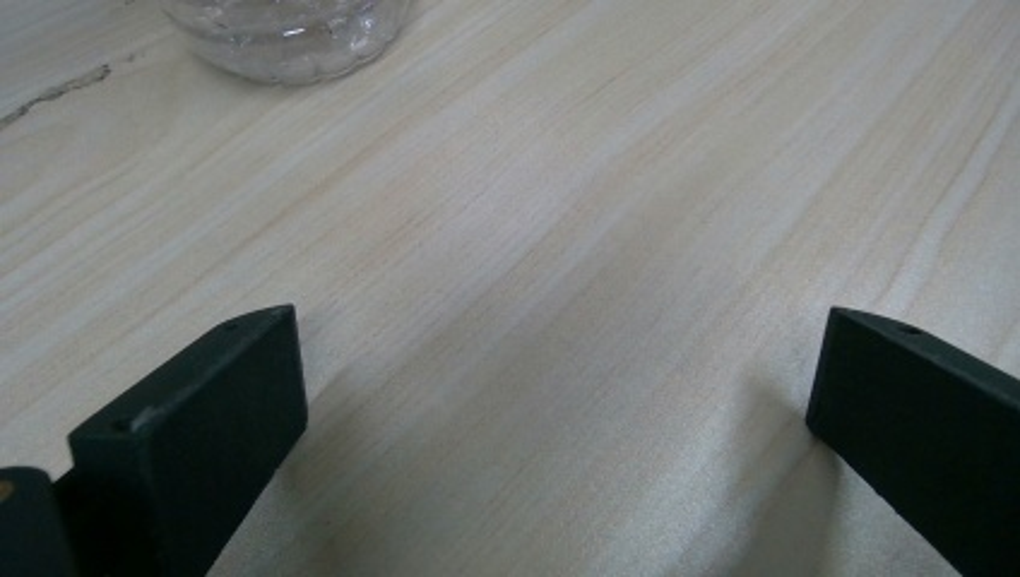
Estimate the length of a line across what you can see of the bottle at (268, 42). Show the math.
True size ≈ 4.8 cm
Opposite edges: (188, 42), (390, 42)
Size in the image = 390 - 188 = 202 px
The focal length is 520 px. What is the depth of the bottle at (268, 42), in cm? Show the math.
Depth = focal length · true size / size in the image = 520 · 4.8 / 202 = 12.4 cm
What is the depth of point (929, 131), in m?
0.129
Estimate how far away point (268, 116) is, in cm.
13.1
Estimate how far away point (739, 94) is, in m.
0.134
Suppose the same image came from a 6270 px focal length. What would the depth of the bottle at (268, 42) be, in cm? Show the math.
Depth = focal length · true size / size in the image = 6270 · 4.8 / 202 = 149.0 cm
